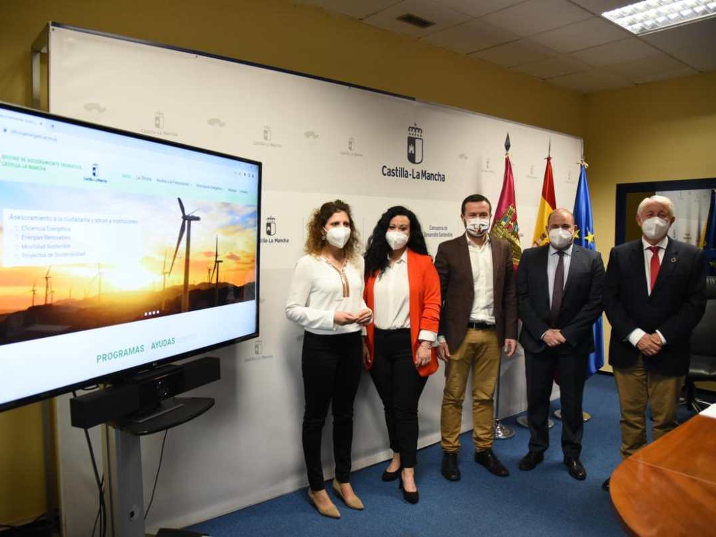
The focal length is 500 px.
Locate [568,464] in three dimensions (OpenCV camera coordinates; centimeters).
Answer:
(134, 126, 323)

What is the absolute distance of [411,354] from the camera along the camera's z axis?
9.17ft

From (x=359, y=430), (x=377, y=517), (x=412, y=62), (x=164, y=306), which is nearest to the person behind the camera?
(x=164, y=306)

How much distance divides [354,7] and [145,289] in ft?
8.25

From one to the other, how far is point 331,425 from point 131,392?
163 centimetres

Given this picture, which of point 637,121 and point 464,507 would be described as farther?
point 637,121

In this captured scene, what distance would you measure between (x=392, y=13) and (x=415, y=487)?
3.08 meters

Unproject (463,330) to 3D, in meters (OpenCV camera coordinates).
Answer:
(0.66, 0.39, 3.11)

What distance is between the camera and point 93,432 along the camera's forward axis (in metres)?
2.20

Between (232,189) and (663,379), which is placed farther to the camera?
(663,379)

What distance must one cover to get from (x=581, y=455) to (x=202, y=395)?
2.60 meters

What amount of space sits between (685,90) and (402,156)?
352cm

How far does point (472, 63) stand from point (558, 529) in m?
3.70

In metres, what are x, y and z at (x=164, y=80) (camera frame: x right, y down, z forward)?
(-0.93, -0.90, 2.34)

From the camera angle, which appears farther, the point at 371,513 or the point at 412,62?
the point at 412,62

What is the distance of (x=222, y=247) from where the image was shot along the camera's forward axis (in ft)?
6.96

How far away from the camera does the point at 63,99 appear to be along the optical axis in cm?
206

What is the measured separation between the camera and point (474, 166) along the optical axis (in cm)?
392

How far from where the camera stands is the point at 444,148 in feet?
12.2

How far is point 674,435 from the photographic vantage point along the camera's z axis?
1701mm

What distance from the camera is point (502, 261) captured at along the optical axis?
3.19 metres

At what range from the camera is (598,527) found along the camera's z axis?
259 centimetres

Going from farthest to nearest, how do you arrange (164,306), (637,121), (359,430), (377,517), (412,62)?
1. (637,121)
2. (412,62)
3. (359,430)
4. (377,517)
5. (164,306)
